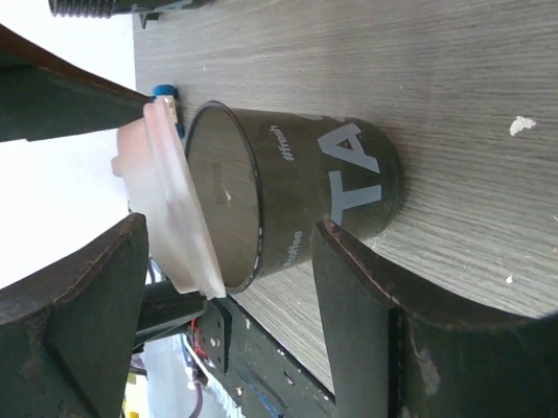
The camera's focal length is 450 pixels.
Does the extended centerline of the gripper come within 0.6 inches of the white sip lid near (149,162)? no
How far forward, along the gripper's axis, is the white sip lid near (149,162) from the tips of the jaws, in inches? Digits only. 1
